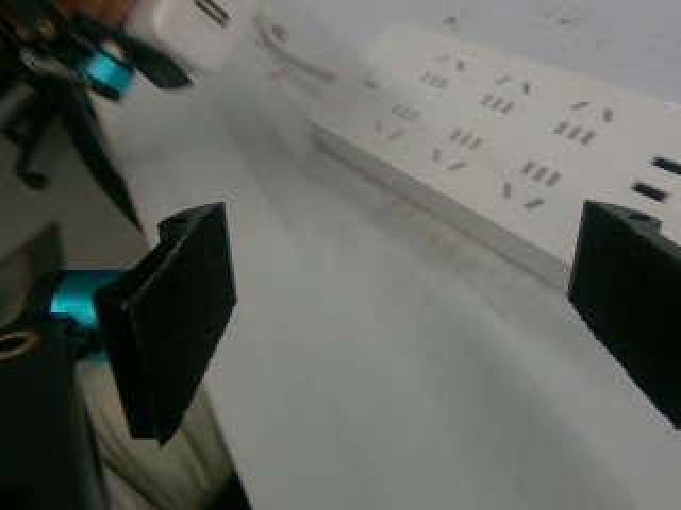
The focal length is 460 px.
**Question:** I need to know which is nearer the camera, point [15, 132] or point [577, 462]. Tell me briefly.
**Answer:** Point [577, 462], I think.

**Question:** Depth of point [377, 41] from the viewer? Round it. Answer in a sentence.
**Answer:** It's about 29 cm away.

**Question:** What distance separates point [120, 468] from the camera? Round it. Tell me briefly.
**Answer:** Close to 41 cm.

